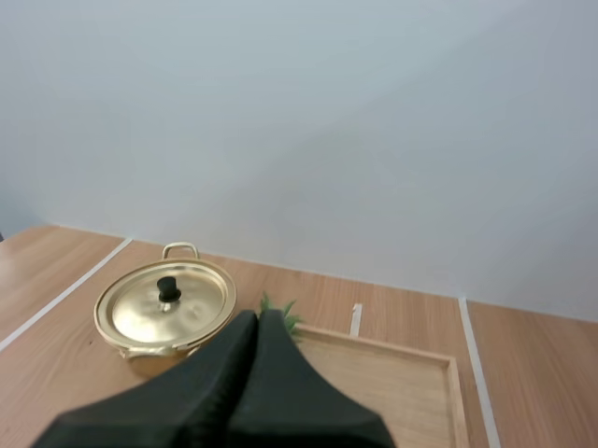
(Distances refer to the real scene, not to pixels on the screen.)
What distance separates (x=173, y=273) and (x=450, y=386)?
388 mm

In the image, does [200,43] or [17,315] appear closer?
[200,43]

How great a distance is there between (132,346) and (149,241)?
346 mm

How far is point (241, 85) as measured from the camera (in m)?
0.50

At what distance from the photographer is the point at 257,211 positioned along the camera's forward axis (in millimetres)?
601

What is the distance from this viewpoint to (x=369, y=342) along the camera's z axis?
473mm

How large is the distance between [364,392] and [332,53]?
0.42 m

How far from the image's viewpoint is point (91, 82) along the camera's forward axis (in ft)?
1.81

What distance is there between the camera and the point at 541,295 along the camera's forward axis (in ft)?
1.82

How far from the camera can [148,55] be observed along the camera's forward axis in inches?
20.03

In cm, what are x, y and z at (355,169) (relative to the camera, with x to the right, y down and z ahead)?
(7.8, -8.4, 52.4)

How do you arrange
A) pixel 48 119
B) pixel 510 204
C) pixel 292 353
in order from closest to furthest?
pixel 292 353 < pixel 510 204 < pixel 48 119

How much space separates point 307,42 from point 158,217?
0.40m

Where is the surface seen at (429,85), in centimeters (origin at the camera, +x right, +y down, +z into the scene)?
(15.8, -17.6, 44.6)

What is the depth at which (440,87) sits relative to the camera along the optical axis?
44.4cm

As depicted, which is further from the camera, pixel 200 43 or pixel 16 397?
pixel 200 43

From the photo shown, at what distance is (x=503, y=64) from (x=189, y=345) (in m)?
0.48

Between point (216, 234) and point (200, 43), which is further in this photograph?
point (216, 234)

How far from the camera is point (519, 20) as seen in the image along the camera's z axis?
1.290ft

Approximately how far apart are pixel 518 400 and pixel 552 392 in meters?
0.05

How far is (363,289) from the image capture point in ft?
1.97

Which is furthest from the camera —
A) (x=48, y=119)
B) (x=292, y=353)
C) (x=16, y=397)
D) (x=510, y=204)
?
(x=48, y=119)

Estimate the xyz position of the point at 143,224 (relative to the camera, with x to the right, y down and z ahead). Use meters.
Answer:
(-0.295, -0.006, 0.675)
